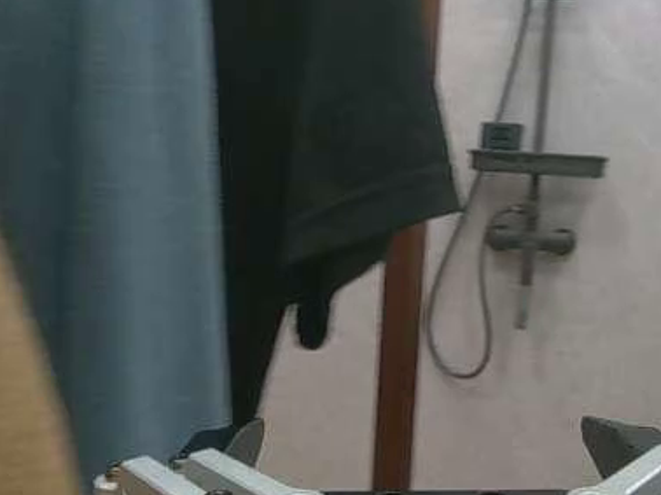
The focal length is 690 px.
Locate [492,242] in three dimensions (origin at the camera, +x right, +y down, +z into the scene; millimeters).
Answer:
(353, -11, 1493)

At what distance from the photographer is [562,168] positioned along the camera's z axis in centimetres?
136.8

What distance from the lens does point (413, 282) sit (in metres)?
0.75

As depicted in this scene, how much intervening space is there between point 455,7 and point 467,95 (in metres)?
0.19

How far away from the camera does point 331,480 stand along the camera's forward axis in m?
1.66

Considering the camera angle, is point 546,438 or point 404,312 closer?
point 404,312

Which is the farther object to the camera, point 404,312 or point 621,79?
point 621,79

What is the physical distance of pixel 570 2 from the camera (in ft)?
4.77

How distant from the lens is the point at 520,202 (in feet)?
4.89

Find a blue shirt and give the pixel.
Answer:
(88, 142)

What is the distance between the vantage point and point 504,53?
149.9 centimetres

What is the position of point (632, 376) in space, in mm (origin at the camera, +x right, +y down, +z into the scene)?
(663, 285, 1466)

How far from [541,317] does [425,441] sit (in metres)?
0.39

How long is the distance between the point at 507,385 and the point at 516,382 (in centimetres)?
2.1

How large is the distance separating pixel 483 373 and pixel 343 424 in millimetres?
360

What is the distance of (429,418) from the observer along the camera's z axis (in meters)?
1.58

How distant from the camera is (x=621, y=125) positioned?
1441 millimetres
